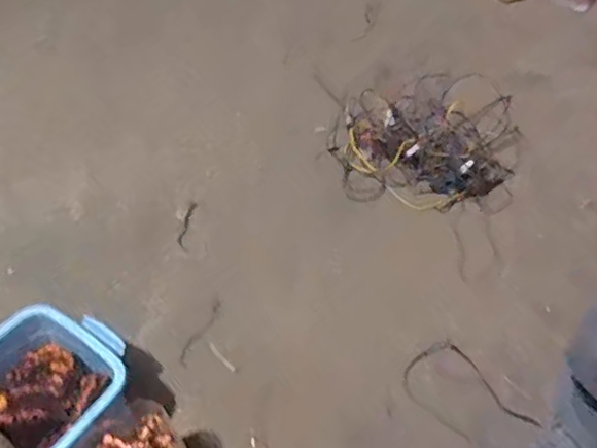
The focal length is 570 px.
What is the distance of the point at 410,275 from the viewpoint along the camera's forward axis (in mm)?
999

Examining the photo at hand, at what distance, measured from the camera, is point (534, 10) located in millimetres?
1481

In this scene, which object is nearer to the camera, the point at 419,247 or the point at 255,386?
the point at 255,386

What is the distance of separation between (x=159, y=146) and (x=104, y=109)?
21.3 centimetres

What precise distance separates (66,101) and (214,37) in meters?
0.424

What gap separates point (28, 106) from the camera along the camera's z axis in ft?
4.369

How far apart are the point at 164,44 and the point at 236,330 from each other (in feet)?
2.994

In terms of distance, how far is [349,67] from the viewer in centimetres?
159.7

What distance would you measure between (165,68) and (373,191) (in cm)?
71.0

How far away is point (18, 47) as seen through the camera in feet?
4.631

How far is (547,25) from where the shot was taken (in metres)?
1.450

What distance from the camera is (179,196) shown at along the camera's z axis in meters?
1.158

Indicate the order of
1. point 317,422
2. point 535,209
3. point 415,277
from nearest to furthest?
point 317,422
point 415,277
point 535,209

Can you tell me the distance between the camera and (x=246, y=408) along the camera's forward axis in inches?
35.48

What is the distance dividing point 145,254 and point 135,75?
1.974 ft

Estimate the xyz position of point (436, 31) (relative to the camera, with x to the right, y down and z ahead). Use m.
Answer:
(0.388, -0.539, 1.580)

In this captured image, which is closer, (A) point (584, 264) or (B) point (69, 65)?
(A) point (584, 264)

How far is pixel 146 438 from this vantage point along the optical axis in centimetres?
72.9

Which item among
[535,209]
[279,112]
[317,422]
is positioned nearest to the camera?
[317,422]

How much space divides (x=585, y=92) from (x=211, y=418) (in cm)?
115.0

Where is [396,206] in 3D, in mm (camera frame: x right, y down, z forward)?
(188, -33, 1085)

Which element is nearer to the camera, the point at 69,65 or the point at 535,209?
the point at 535,209

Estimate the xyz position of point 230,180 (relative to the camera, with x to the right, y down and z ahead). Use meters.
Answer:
(-0.136, -0.087, 1.172)
